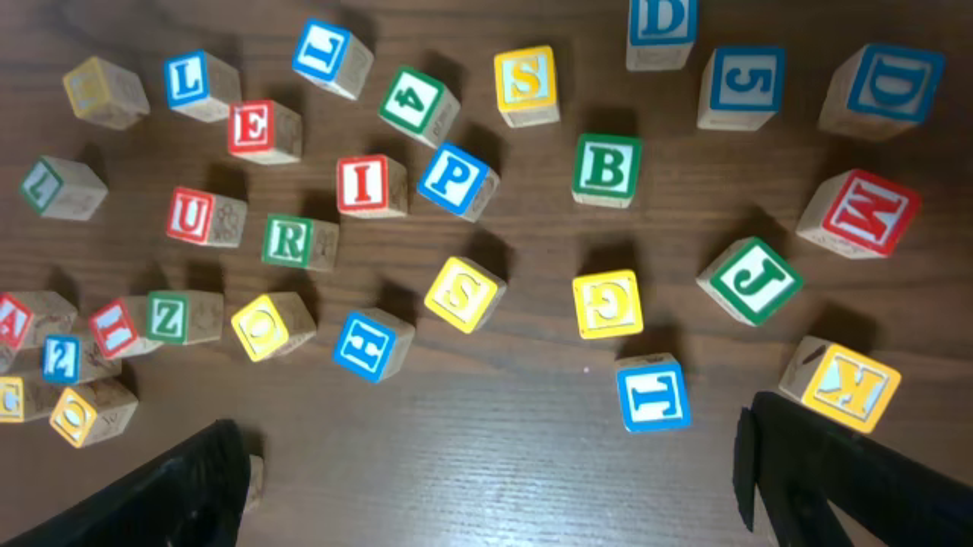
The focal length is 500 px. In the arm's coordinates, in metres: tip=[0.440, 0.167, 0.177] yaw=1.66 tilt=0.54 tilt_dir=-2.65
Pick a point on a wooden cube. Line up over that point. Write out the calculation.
Wooden cube: at (839, 382)
Going straight down, the gripper lands at: (559, 356)
Error right in the image ≈ 0.125 m
Error up in the image ≈ -0.004 m
Image right, in the arm's axes = (cos(yaw), sin(yaw)) = (cos(1.66), sin(1.66)) = (-0.089, 0.996)
Image up, in the arm's axes = (-sin(yaw), cos(yaw)) = (-0.996, -0.089)
Move = error right × image right + error up × image up = 0.125 × (-0.089, 0.996) + (-0.004) × (-0.996, -0.089) = (-0.007, 0.125) m
Goal = tip + move = (0.440, 0.167) + (-0.007, 0.125) = (0.433, 0.292) m
Length of the move = √((-0.007)² + 0.125²) = 0.125 m
Lined up already (within 0.02 m)? 0.125 ≥ 0.02, so no
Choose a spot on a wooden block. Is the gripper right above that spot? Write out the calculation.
Wooden block: at (102, 85)
Going straight down, the gripper lands at: (559, 356)
Error right in the image ≈ -0.285 m
Error up in the image ≈ 0.164 m
Image right, in the arm's axes = (cos(yaw), sin(yaw)) = (cos(1.66), sin(1.66)) = (-0.089, 0.996)
Image up, in the arm's axes = (-sin(yaw), cos(yaw)) = (-0.996, -0.089)
Move = error right × image right + error up × image up = -0.285 × (-0.089, 0.996) + 0.164 × (-0.996, -0.089) = (-0.138, -0.298) m
Goal = tip + move = (0.440, 0.167) + (-0.138, -0.298) = (0.302, -0.131) m
Length of the move = √((-0.138)² + (-0.298)²) = 0.328 m
Lined up (within 0.02 m)? 0.328 ≥ 0.02, so no
